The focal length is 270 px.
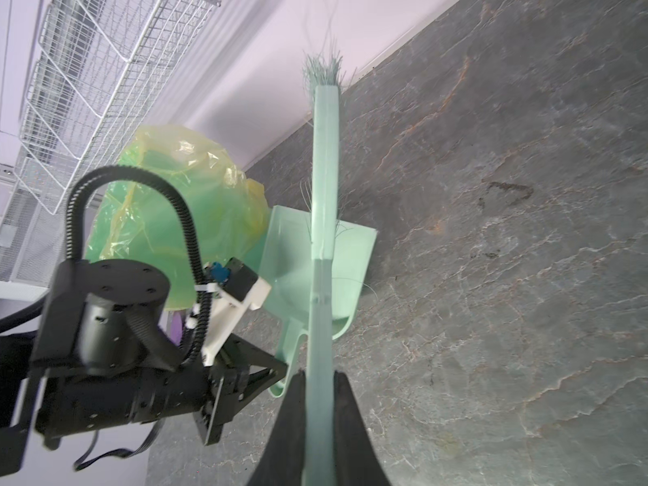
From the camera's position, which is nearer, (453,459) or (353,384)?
(453,459)

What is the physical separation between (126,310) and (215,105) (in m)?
0.49

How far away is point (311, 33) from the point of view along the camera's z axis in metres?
0.45

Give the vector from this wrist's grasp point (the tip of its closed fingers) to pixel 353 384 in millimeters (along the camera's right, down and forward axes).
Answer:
(42, 125, 267)

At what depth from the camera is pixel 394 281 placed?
358 millimetres

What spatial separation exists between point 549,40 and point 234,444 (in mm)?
703

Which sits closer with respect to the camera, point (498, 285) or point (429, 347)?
point (498, 285)

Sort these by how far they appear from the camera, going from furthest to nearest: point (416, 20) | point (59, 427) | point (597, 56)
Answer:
point (416, 20)
point (597, 56)
point (59, 427)

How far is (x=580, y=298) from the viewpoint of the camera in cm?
24.2

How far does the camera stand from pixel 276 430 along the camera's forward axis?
0.228 feet

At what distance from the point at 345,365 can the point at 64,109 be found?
0.68 m

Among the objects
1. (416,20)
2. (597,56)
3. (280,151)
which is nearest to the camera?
(597,56)

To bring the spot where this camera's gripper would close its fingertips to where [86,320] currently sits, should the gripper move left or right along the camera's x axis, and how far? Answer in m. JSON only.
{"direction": "left", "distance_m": 0.152}

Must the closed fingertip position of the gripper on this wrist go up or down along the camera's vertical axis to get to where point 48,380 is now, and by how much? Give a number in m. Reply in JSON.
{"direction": "down", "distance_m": 0.039}

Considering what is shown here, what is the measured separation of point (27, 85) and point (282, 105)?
47.3cm

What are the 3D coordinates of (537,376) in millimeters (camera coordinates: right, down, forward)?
(188, 110, 250)

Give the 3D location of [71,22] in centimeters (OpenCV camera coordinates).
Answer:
(-40.3, -33.0, 41.4)

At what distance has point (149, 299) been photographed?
198 millimetres

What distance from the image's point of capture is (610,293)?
0.759 feet

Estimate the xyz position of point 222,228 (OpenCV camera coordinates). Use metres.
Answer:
(-0.145, -0.020, 0.384)

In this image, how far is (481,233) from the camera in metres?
0.30

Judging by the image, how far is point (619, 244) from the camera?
0.23 metres

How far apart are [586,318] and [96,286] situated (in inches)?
15.08

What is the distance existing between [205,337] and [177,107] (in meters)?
0.51

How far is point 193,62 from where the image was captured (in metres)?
0.48

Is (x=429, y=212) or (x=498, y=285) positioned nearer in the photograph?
(x=498, y=285)

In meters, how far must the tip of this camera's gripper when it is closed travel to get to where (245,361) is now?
0.19
